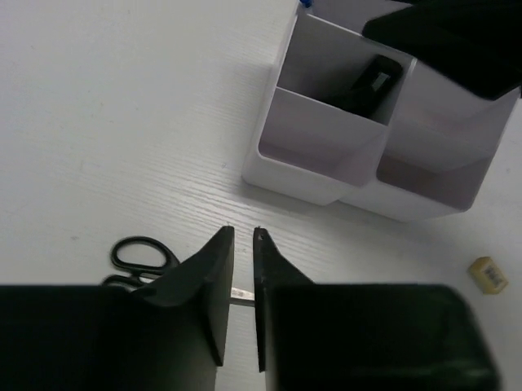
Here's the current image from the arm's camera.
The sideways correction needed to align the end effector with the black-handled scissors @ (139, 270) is 9.1 cm left.
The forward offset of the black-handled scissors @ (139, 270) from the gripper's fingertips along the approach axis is 3.9 cm.
